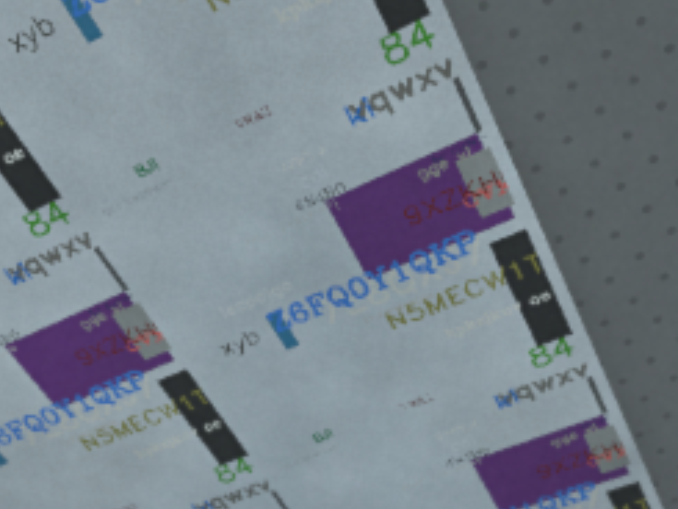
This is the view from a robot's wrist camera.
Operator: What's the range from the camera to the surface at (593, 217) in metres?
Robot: Approx. 0.221 m
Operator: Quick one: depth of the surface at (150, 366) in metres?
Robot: Approx. 0.234 m
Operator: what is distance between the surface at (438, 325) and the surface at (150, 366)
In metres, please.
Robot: Approx. 0.072 m
